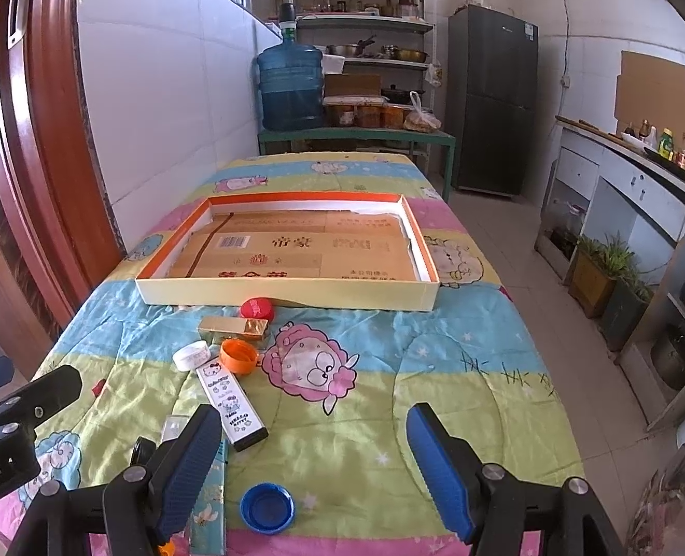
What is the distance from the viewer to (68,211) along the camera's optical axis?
0.283m

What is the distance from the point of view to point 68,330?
0.260m

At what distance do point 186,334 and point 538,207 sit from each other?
256.9 centimetres

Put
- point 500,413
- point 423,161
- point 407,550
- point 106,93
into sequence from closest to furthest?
point 407,550 → point 500,413 → point 106,93 → point 423,161

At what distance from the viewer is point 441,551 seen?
0.403ft

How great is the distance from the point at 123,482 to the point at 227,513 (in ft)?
0.396

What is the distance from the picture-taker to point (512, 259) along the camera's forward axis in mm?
1455

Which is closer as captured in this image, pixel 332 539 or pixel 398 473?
pixel 332 539

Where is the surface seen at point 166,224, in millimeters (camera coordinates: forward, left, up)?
(470, 290, 99)

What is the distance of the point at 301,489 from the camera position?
0.157 meters

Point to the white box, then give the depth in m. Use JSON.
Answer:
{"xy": [232, 403], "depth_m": 0.195}

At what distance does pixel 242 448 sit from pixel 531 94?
2.626m

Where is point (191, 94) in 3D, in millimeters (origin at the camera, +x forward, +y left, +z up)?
(583, 327, 438)

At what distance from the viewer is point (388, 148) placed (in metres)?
1.961

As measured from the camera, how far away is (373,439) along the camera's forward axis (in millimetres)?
187

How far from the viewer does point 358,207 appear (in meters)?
0.473

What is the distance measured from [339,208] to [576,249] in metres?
1.276

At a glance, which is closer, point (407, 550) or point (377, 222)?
point (407, 550)
